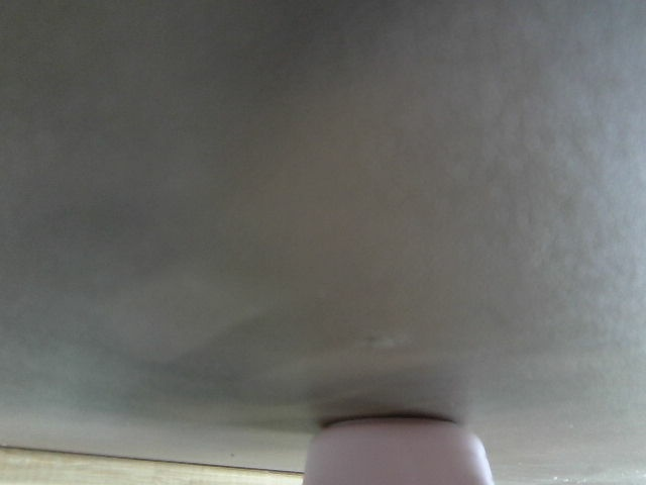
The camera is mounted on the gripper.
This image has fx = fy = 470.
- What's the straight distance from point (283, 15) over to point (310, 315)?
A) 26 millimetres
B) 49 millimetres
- B
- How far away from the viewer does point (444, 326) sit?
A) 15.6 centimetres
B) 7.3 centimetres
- B
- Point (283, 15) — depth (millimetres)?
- 27 millimetres
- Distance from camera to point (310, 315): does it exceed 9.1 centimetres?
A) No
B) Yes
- A
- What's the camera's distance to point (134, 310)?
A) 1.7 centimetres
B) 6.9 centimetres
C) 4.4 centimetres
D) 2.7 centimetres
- B
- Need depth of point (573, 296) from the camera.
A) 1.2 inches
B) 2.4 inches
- B
